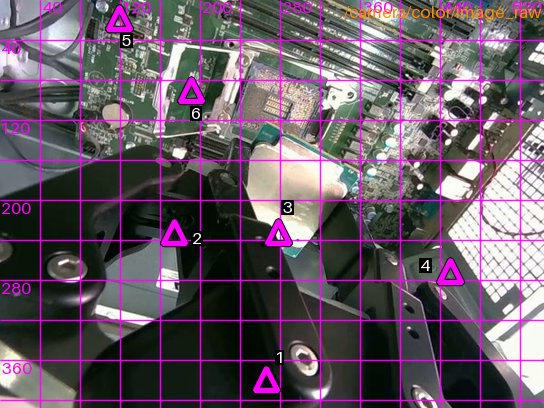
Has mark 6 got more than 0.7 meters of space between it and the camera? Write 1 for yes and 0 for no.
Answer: 0
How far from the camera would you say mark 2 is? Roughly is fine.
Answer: 0.11 meters.
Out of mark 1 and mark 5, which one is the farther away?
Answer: Mark 5.
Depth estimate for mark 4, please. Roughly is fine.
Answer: 0.27 meters.
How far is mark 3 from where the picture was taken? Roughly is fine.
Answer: 0.16 meters.
